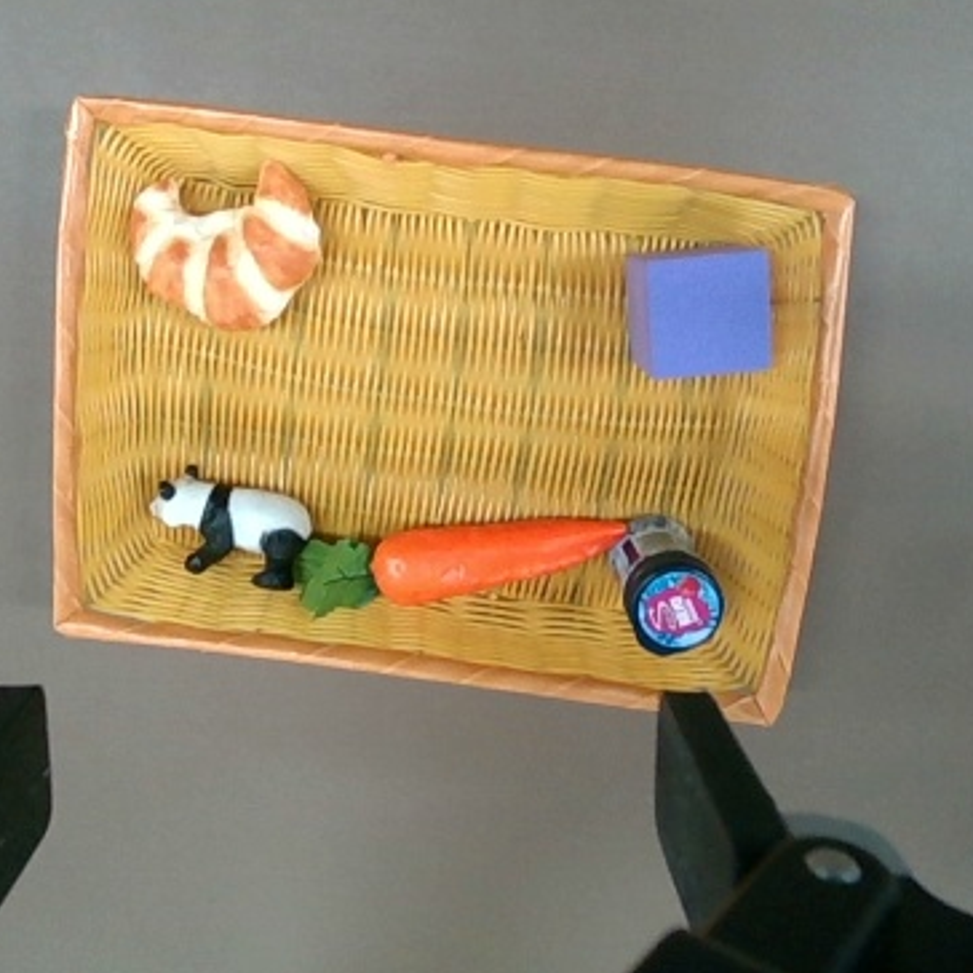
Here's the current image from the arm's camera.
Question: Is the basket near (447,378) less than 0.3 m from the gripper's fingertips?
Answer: no

